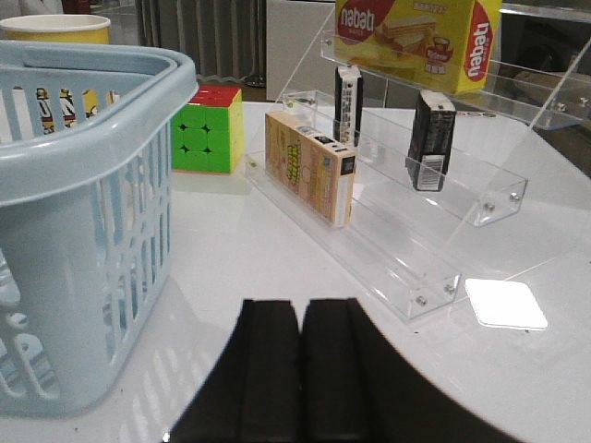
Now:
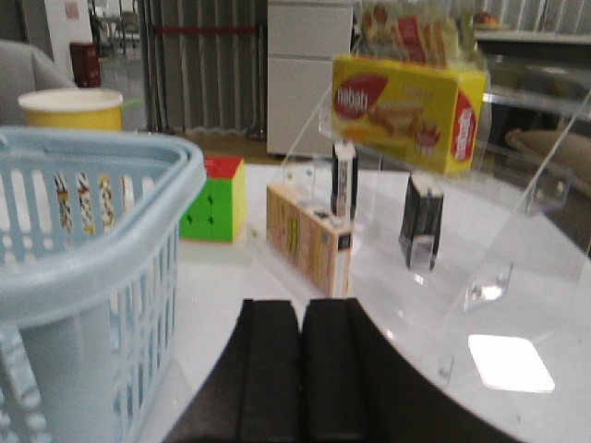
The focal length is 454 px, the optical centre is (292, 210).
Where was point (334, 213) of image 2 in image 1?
[337, 139]
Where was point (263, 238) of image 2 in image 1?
[262, 168]
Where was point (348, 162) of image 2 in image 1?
[353, 84]
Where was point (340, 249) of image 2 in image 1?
[343, 173]
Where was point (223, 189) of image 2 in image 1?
[220, 117]
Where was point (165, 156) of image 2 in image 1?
[154, 67]
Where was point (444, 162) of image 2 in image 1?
[457, 81]
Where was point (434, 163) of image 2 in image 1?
[445, 83]
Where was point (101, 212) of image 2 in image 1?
hidden
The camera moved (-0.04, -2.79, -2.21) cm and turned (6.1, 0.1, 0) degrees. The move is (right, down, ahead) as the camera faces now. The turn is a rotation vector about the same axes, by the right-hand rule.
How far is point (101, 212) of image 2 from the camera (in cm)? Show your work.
Match in image 1: hidden, so can't triangulate
Depth ~ 40.0 cm
